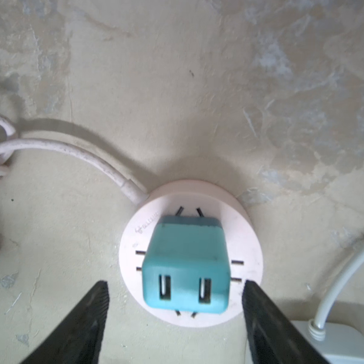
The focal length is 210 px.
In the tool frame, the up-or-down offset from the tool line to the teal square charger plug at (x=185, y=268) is 15 mm up.
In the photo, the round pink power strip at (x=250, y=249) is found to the right of the gripper.
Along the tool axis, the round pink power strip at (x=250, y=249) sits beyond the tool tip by 38 mm.
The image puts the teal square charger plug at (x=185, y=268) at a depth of 90 mm.
